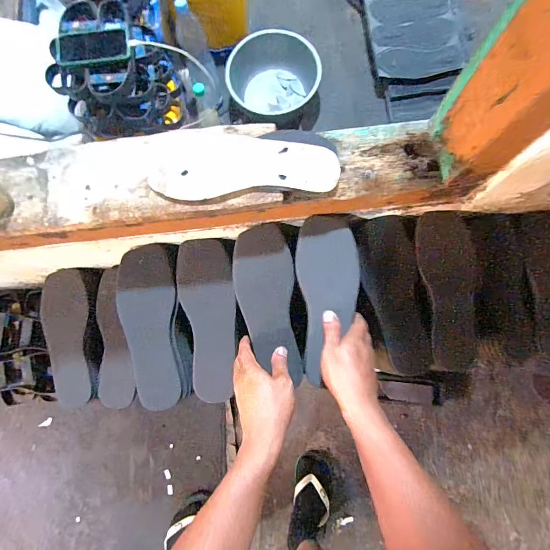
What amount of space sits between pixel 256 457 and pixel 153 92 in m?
0.87

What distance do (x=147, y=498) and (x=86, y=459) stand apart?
0.21 metres

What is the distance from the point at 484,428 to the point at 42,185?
1219mm

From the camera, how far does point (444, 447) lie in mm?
1001

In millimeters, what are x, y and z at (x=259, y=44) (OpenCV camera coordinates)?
(-50, -732, 1087)

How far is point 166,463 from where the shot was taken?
3.286ft

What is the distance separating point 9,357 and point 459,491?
1.24 m

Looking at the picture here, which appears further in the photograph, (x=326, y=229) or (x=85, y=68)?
(x=85, y=68)

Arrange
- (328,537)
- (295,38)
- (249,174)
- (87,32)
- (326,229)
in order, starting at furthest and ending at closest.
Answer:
(295,38)
(328,537)
(87,32)
(326,229)
(249,174)

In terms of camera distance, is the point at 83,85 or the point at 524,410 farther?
the point at 524,410

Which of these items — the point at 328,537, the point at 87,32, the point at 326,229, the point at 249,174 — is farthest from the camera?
the point at 328,537

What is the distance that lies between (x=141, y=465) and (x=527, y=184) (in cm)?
113.5

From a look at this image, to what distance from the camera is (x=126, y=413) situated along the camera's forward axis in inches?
40.61

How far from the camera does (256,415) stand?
0.41 m

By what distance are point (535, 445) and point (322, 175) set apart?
3.504ft

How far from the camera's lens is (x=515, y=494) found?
97.6 cm

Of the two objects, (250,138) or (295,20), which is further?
(295,20)

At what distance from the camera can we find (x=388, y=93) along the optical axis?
1.13 meters

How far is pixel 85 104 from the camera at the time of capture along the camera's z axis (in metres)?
0.83

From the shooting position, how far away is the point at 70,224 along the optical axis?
0.46 m

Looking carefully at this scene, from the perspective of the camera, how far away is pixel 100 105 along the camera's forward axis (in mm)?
823

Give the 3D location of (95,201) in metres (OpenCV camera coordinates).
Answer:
(-0.242, -0.099, 0.462)

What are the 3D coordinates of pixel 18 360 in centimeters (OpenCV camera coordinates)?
(-61.0, 20.2, 81.5)
